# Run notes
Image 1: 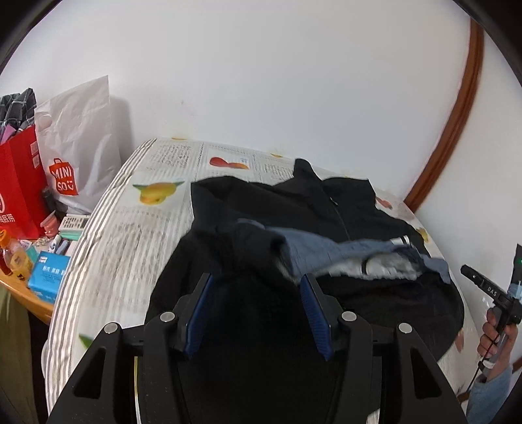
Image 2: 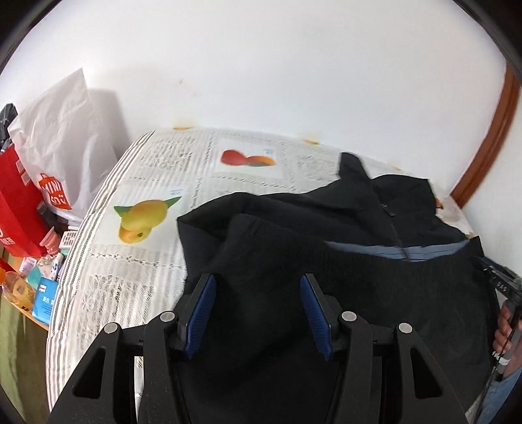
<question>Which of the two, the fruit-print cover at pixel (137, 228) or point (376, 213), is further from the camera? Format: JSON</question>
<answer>{"answer": "point (376, 213)"}</answer>
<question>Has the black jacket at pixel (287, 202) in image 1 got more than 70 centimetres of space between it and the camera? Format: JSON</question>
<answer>{"answer": false}</answer>
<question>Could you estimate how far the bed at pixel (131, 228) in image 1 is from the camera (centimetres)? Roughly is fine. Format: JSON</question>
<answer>{"answer_cm": 22}</answer>
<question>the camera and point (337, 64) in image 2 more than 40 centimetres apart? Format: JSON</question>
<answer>{"answer": false}</answer>
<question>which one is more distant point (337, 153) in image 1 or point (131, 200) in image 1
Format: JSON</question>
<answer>{"answer": "point (337, 153) in image 1"}</answer>
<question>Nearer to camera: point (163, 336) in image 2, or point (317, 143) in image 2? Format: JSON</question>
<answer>{"answer": "point (163, 336) in image 2"}</answer>
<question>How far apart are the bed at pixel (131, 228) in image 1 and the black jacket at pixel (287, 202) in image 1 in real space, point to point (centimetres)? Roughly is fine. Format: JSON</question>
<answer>{"answer_cm": 23}</answer>
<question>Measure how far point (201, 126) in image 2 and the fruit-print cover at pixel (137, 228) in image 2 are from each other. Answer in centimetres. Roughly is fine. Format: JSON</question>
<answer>{"answer_cm": 23}</answer>
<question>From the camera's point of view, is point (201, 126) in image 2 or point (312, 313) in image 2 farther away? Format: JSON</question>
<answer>{"answer": "point (201, 126) in image 2"}</answer>
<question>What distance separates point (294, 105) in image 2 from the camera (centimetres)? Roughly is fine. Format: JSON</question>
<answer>{"answer_cm": 30}</answer>
